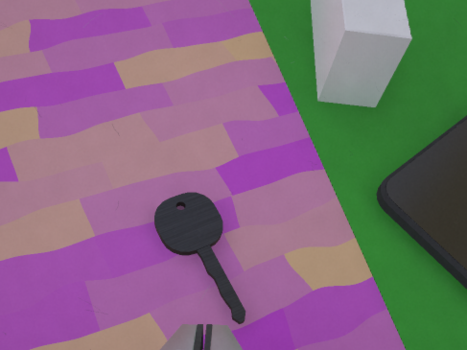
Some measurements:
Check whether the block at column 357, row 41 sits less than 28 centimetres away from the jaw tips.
yes

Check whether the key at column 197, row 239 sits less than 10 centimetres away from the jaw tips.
yes

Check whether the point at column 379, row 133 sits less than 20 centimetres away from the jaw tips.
yes

